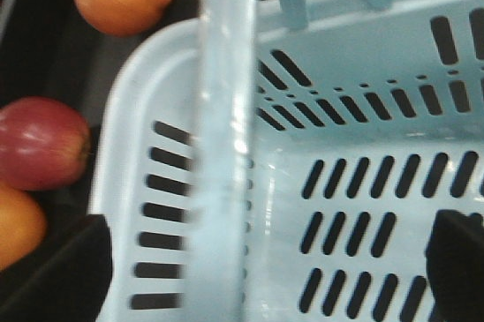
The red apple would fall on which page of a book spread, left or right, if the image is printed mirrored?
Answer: right
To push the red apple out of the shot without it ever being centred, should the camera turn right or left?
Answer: right
